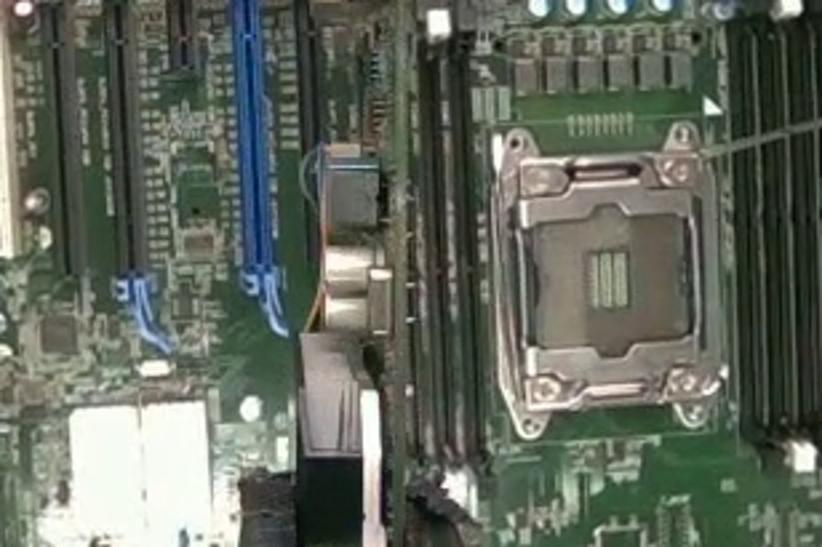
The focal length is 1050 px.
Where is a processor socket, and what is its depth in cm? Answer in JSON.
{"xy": [599, 236], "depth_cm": 34.8}
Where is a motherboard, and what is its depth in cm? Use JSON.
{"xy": [593, 121], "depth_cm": 34.9}
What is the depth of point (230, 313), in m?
0.346
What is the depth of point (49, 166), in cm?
34.2
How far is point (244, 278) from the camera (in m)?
0.339
